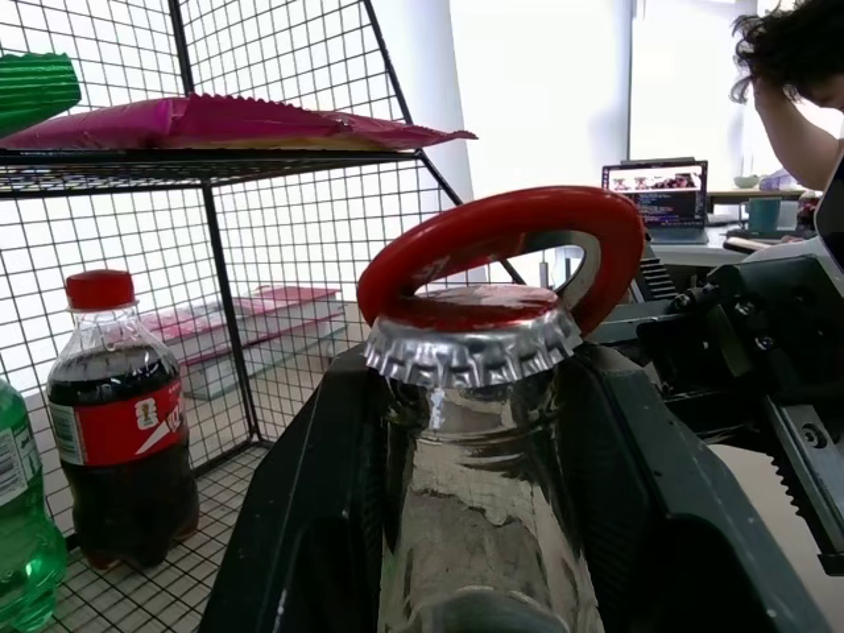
Prompt: Relative to the camera, where is the dark soda bottle? Axes are x right, y up, z forward; units are cm.
Response: (-15.7, -3.3, 26.1)

Prompt: Compute the position of the red bottle opener relative to the camera in cm. Axis convention: x right, y up, z forward.
Response: (1.1, 1.1, 6.4)

